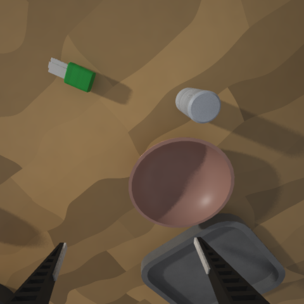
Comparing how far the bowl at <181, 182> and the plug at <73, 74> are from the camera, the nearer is the plug.
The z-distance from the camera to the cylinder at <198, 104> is 129 mm.
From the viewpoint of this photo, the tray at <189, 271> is 256 mm away.
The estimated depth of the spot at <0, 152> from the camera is 174 mm.
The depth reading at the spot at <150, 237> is 232 mm.
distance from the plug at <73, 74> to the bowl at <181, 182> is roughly 147 mm
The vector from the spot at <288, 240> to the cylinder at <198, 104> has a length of 229 mm.
